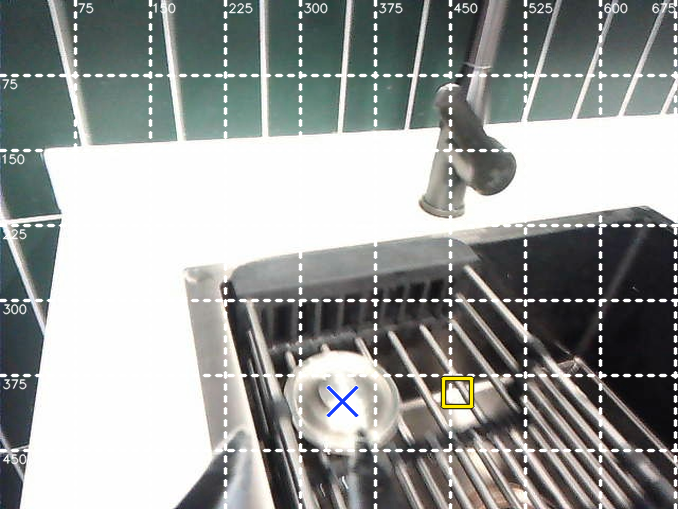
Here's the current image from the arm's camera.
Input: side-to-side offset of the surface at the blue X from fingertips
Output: The lateral shift required before the jaws line up with the surface at the blue X is 0.4 cm right.
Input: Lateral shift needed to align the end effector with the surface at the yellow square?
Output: Centering the tool tip on the surface at the yellow square calls for a sideways translation of 9.7 cm right.
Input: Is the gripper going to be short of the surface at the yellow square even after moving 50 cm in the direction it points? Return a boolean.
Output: false
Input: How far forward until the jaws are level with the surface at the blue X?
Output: To be level with the surface at the blue X, the gripper must still advance 18.9 cm.
